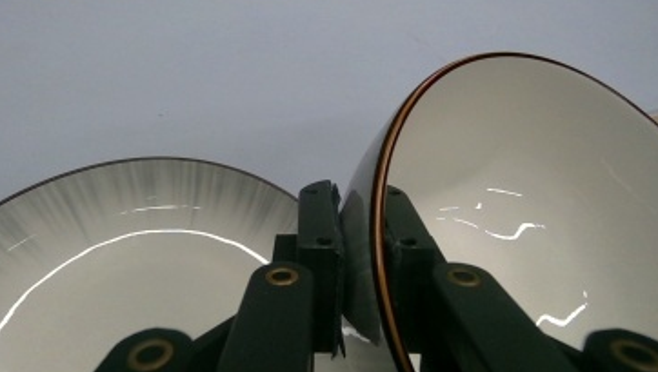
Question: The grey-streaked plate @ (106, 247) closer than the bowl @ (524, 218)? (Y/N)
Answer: N

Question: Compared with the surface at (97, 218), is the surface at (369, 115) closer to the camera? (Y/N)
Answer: N

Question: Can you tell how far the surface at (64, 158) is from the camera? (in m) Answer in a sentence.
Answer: The surface at (64, 158) lies at roughly 0.201 m from the camera.

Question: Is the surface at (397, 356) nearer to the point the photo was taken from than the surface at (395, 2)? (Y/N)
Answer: Y

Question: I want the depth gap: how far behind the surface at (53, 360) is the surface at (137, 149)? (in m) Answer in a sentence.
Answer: In this image, the surface at (137, 149) is behind the surface at (53, 360) by roughly 0.068 m.

